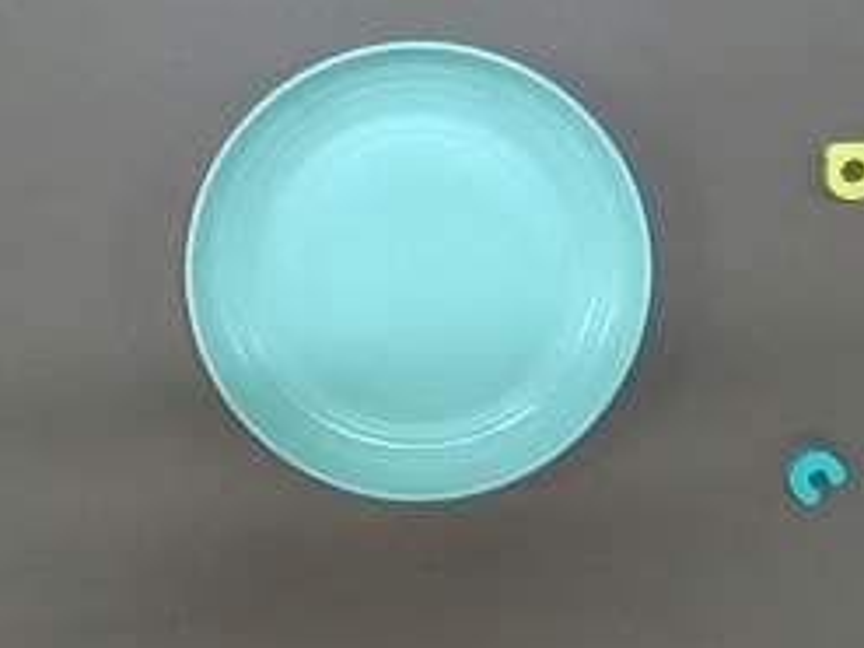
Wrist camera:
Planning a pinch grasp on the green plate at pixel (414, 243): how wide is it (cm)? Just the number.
19.6
